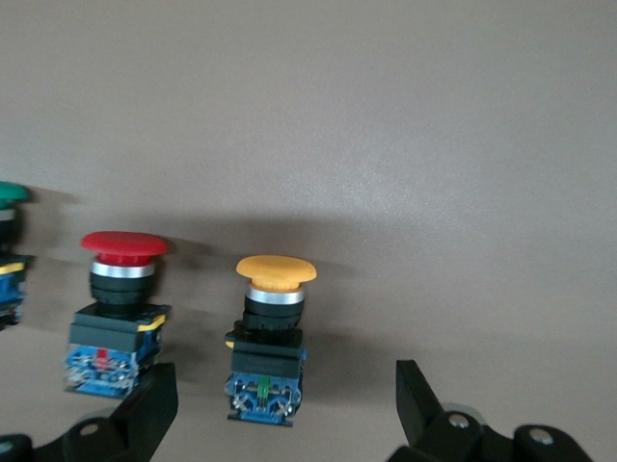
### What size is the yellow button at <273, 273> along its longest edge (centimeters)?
About 3.9 centimeters.

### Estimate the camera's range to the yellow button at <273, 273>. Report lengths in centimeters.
Its depth is about 17.9 centimeters.

